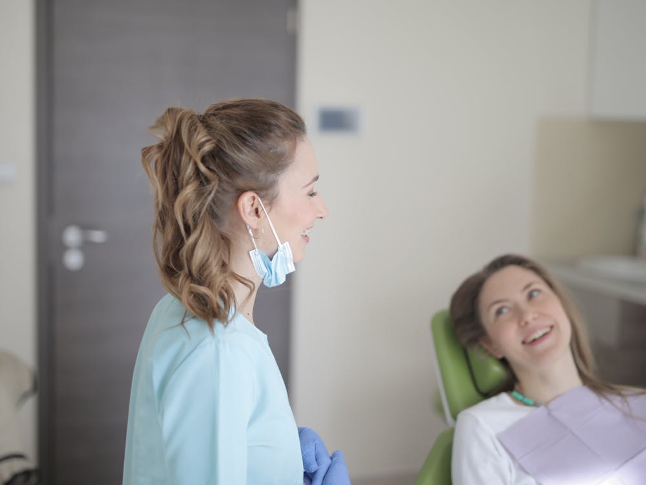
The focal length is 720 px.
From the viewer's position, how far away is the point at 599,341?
8.87 ft

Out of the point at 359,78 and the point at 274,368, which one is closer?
the point at 274,368

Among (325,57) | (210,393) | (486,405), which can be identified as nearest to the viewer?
(210,393)

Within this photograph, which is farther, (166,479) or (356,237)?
(356,237)

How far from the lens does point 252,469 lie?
3.41 ft

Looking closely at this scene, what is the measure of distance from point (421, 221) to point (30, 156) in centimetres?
146

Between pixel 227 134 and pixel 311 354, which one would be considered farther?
pixel 311 354

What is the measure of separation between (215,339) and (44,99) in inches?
70.1

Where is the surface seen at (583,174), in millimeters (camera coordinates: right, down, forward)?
(1109, -287, 3026)

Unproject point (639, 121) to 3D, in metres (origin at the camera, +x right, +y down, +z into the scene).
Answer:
(1.37, -0.52, 3.07)

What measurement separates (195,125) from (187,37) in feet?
5.17

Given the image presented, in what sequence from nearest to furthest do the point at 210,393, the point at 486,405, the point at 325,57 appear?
1. the point at 210,393
2. the point at 486,405
3. the point at 325,57

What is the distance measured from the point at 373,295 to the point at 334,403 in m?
0.46

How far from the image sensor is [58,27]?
8.05ft

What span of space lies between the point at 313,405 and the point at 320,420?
0.07 m

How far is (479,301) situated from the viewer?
69.1 inches

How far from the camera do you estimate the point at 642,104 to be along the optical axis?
2700 millimetres

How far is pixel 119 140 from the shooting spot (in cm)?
256

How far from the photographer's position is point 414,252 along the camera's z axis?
2835 mm

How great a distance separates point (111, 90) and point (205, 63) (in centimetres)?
34

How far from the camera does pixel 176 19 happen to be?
8.36 feet

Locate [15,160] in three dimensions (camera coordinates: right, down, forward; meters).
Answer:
(-1.05, -0.28, 2.46)

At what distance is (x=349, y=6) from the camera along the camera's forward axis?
8.72 ft
